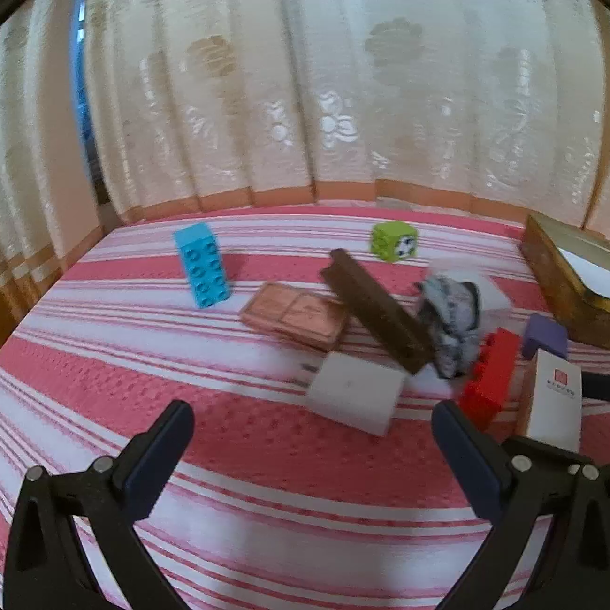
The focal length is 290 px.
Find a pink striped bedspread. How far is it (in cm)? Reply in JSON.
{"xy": [282, 509], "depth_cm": 11.9}
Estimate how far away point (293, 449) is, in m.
0.14
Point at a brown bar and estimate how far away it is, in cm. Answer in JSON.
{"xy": [402, 335], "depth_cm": 17.0}
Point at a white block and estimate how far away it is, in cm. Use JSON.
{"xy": [355, 392], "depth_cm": 14.6}
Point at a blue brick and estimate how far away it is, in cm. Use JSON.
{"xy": [196, 242], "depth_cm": 20.3}
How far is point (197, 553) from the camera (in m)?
0.10
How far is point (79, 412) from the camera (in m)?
0.16
